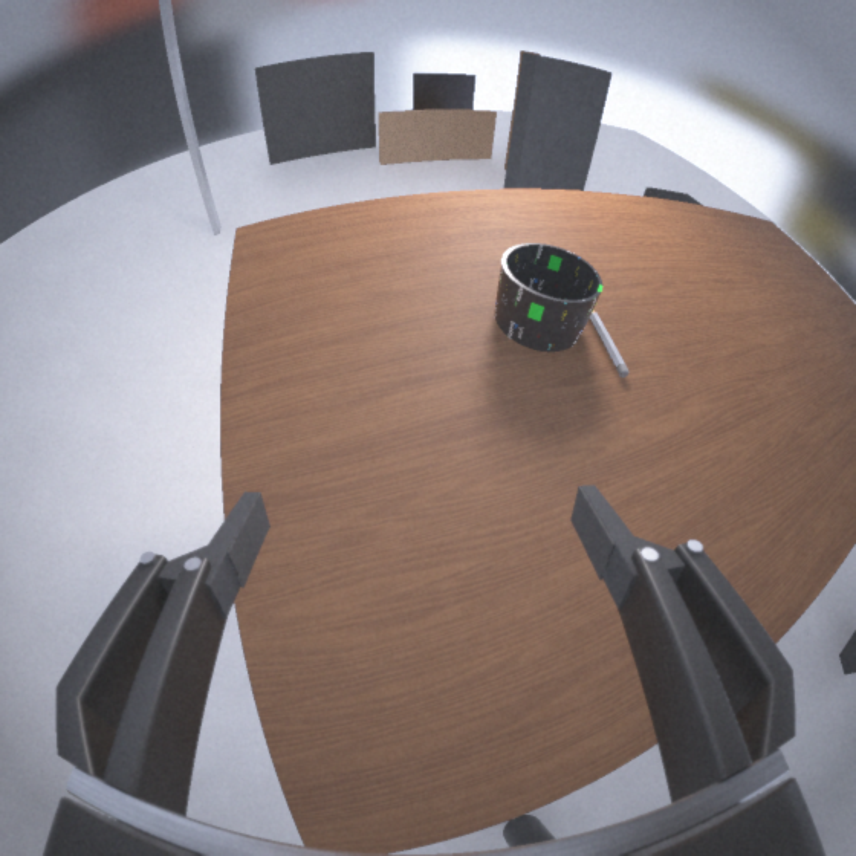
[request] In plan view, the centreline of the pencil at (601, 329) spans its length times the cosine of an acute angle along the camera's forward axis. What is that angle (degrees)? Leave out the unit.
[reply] 10
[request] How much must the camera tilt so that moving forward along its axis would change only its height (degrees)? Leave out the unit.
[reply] 33
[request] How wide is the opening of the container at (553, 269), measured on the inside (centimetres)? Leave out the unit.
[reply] 9
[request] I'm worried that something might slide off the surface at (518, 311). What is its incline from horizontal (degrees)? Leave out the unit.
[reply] 88
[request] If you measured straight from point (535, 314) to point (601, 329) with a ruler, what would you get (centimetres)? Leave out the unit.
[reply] 10
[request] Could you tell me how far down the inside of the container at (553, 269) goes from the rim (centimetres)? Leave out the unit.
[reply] 6
